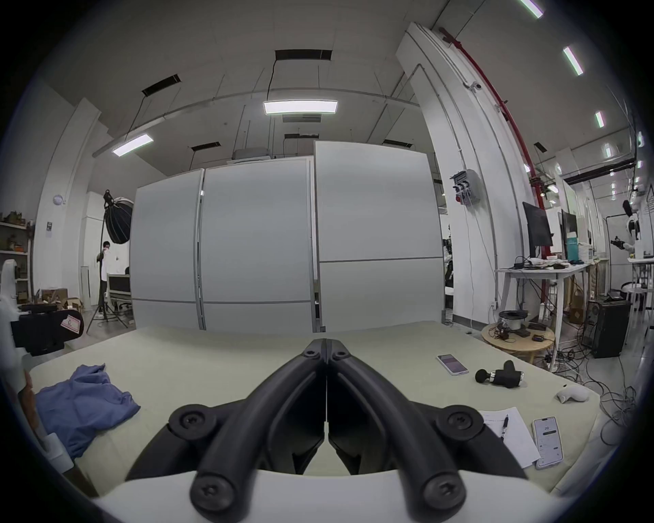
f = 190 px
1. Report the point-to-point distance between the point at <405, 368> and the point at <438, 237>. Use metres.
1.44 meters.
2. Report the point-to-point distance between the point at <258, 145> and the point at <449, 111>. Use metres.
6.54 meters.
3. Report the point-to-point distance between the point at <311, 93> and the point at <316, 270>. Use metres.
3.80 meters.
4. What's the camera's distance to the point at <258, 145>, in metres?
6.16 meters.
